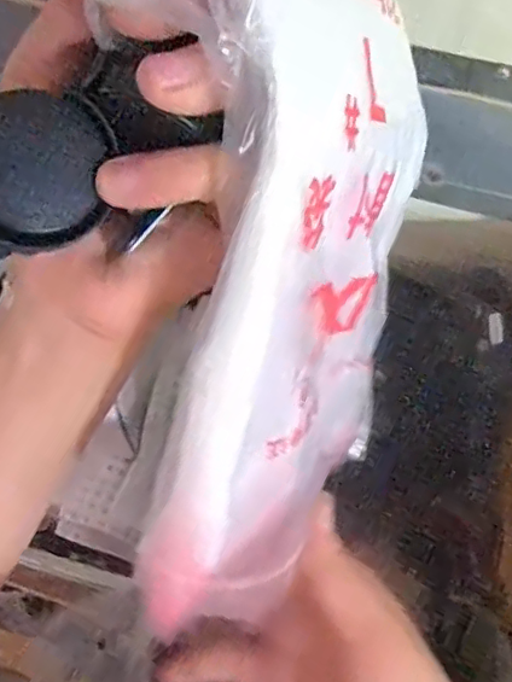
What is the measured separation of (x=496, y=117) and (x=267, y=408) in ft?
1.21

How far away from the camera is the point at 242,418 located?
19.6 cm

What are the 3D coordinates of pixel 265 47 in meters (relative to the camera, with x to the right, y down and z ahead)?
(0.002, -0.069, 0.154)

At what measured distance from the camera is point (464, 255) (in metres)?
0.52

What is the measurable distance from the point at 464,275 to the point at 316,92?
37.1cm

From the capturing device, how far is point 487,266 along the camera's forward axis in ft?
1.69

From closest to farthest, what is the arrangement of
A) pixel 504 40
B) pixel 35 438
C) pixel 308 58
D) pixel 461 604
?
pixel 308 58, pixel 35 438, pixel 504 40, pixel 461 604

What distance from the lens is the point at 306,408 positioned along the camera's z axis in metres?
0.21

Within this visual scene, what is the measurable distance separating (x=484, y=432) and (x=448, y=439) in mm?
27

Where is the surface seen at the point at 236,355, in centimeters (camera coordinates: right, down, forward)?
(-0.6, 0.4, 19.0)

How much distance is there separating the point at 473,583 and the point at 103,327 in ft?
1.20

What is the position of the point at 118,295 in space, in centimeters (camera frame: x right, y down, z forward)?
(-4.3, -1.5, 21.4)

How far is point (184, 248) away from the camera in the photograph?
0.21 meters

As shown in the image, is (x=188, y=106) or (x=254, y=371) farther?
(x=254, y=371)

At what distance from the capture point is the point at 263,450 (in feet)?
0.66

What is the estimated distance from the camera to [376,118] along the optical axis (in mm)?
212

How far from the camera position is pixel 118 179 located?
0.18m

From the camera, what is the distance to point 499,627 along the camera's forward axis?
461mm

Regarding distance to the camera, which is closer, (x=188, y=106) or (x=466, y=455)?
(x=188, y=106)

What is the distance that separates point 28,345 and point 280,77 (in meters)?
0.13

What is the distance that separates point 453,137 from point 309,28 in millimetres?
352

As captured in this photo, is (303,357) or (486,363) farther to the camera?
(486,363)

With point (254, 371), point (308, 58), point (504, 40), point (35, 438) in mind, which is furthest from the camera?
point (504, 40)
